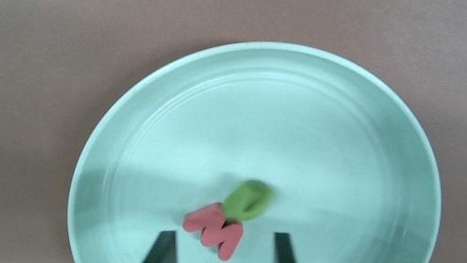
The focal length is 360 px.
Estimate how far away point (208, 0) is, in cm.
18.3
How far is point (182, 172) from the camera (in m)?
0.200
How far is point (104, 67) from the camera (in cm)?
18.8
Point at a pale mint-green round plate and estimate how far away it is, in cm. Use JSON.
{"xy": [287, 116], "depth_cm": 19.6}
